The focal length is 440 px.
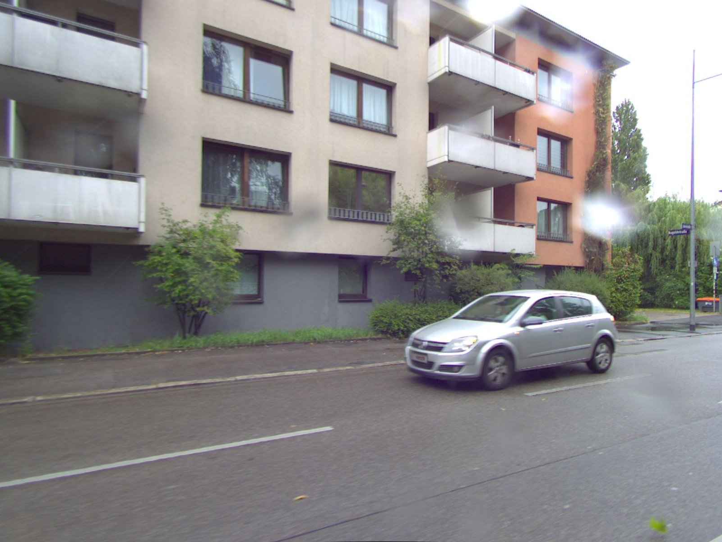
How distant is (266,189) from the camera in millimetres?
12746

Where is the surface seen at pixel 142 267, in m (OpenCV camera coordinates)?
(-4.95, -0.09, 10.42)

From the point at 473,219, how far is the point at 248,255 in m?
7.34

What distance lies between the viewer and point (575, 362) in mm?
8318

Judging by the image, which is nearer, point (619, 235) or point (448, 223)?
point (448, 223)

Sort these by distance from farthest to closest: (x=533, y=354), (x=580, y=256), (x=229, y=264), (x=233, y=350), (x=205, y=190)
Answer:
1. (x=580, y=256)
2. (x=229, y=264)
3. (x=205, y=190)
4. (x=233, y=350)
5. (x=533, y=354)

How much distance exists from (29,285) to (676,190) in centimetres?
3419

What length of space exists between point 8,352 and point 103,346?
1.73m

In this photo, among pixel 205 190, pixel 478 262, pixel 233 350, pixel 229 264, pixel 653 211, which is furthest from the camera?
pixel 653 211

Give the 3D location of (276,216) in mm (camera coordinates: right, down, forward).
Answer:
(-2277, -1432, 12257)

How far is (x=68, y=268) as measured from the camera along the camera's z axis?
10489 mm

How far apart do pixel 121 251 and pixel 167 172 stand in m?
2.09

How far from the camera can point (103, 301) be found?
1060 centimetres

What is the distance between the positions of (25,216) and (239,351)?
183 inches

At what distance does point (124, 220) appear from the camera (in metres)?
9.62

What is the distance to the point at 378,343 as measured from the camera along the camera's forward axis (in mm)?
10997

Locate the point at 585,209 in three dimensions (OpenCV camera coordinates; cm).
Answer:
(1001, -262, 1934)

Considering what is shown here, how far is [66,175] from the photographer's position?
29.9ft

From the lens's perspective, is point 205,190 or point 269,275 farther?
point 269,275

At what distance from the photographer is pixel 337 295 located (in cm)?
1390

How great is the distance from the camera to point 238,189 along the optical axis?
12120 millimetres

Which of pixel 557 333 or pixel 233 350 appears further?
pixel 233 350

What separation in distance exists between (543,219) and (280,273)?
11961 mm
